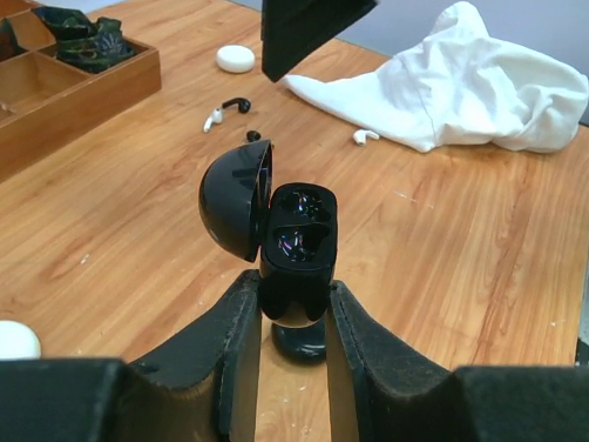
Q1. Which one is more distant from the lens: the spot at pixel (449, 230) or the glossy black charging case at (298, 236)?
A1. the spot at pixel (449, 230)

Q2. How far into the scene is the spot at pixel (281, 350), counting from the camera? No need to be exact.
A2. 300mm

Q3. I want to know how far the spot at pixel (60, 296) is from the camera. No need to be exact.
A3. 321mm

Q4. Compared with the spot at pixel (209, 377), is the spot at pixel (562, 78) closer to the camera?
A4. no

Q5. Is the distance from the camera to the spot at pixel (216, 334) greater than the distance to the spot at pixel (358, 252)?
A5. no

